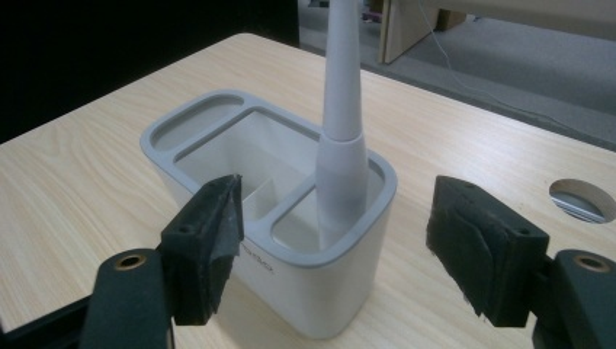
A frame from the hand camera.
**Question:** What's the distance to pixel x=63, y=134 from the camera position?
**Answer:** 392 millimetres

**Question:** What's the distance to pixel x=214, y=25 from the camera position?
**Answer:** 1128 millimetres

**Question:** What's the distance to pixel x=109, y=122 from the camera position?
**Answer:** 401 millimetres

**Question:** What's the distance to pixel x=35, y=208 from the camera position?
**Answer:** 309 millimetres

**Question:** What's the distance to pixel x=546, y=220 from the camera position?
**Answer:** 264 millimetres

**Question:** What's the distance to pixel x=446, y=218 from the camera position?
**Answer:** 89 millimetres

